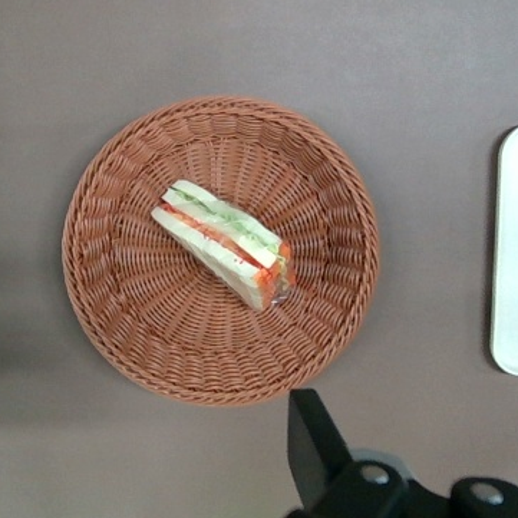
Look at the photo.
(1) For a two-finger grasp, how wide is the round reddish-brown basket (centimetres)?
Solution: 29.5 centimetres
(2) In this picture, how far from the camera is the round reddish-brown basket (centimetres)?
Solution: 56.7 centimetres
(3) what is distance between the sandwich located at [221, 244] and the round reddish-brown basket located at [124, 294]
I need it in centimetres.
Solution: 14.7 centimetres
